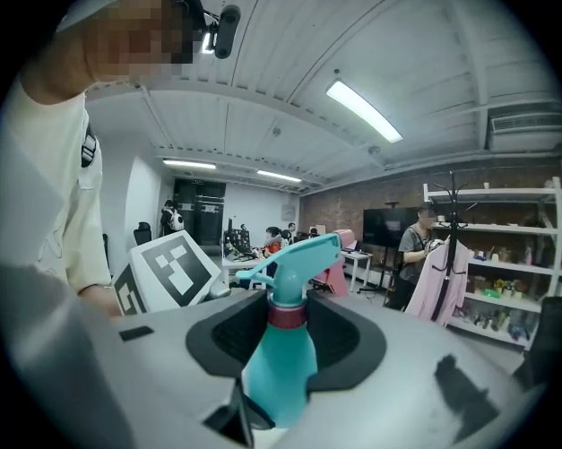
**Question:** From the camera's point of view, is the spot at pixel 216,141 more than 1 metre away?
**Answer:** Yes.

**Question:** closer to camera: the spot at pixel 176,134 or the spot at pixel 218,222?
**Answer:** It's the spot at pixel 176,134.

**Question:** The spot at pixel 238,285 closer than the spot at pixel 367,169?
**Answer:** Yes.

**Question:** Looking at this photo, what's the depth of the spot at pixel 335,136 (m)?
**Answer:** About 2.01 metres.

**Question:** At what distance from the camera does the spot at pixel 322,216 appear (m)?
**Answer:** The camera is 4.67 metres from the spot at pixel 322,216.

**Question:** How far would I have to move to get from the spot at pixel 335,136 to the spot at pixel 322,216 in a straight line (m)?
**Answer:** It's about 2.99 metres.

